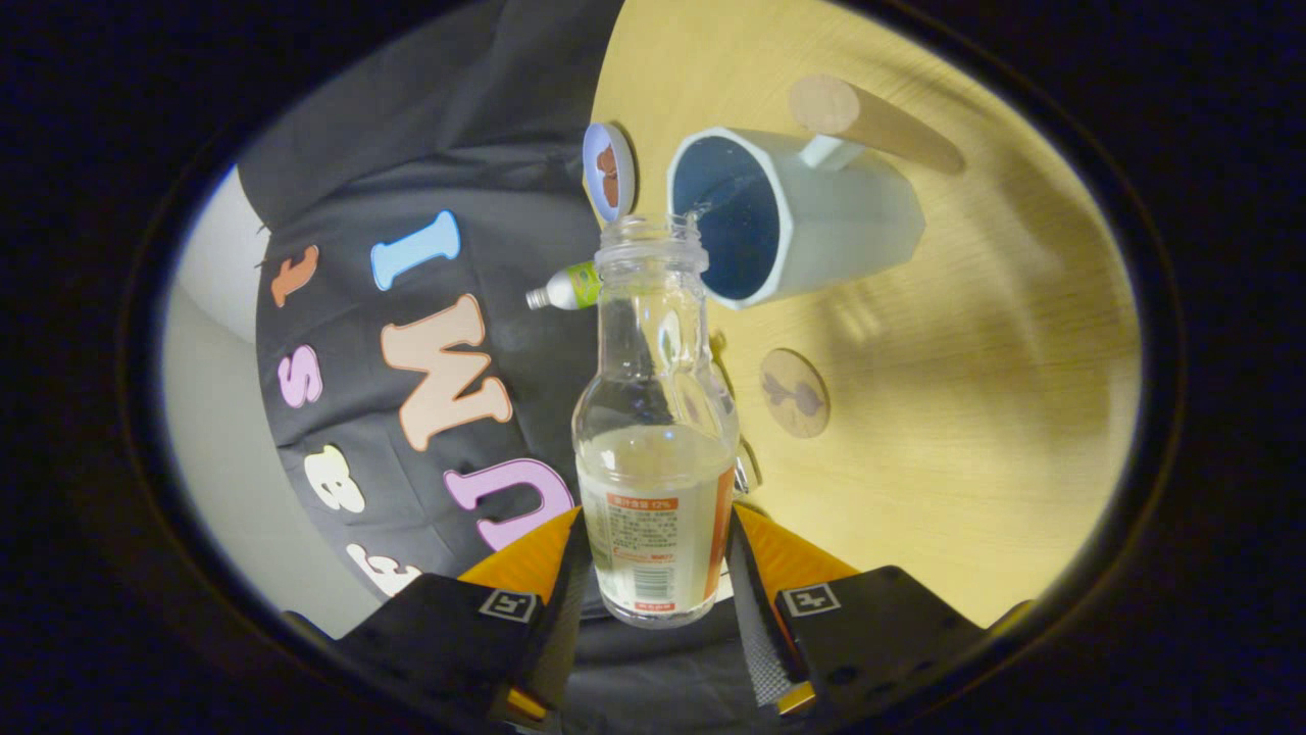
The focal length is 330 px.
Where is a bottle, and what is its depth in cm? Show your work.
Position in the image: (655, 422)
Endpoints: (572, 422), (737, 422)
Size in the image = 737 - 572 = 165 px
Physical size: about 5.4 cm
Distance = focal length * physical size / size in the image = 330 * 5.4 / 165 = 10.8 cm
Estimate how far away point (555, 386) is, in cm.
72.3
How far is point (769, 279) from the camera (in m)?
0.112
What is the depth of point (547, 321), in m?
0.711
